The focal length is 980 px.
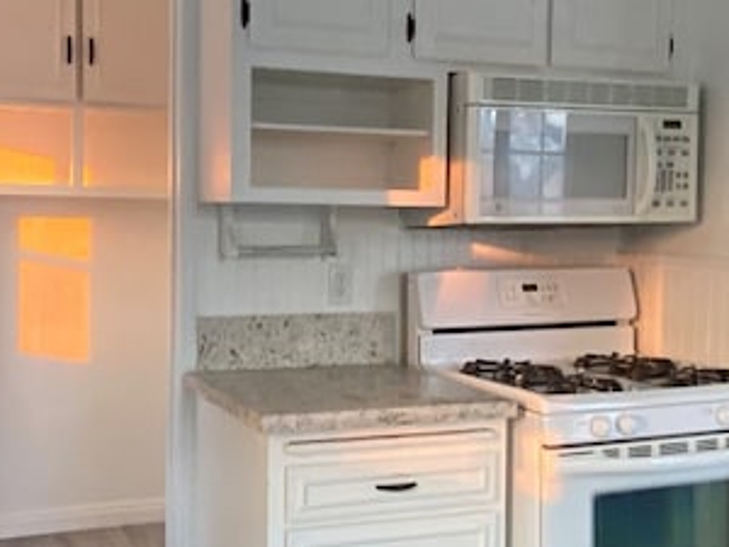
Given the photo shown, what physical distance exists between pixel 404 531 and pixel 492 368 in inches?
26.3

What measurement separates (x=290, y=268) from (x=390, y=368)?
41 cm

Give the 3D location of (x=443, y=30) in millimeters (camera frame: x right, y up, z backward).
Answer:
(206, 647, -2645)

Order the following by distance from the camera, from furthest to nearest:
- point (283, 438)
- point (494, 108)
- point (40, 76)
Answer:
1. point (40, 76)
2. point (494, 108)
3. point (283, 438)

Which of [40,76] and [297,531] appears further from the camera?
[40,76]

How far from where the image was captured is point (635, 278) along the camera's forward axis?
321 centimetres

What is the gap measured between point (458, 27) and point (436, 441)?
111 centimetres

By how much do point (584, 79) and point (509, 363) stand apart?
0.83 m

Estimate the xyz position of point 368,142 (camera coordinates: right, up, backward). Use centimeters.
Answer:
(1, 39, -293)

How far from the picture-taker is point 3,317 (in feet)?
13.2

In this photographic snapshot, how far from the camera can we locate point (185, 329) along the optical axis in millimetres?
2696

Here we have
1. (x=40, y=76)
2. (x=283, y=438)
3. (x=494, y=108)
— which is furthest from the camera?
(x=40, y=76)

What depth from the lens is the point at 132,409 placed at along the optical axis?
14.2 feet

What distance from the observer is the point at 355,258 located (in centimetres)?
290

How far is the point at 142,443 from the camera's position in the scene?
4350 mm

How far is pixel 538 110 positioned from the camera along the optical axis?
273cm

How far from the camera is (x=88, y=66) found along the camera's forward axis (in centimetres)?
378

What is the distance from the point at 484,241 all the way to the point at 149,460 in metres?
2.08

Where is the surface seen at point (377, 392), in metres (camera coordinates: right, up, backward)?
(0.03, -0.30, -2.46)

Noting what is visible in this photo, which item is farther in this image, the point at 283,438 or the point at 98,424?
the point at 98,424

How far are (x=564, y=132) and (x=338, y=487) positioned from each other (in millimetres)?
1198

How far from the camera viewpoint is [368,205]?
2.73 metres
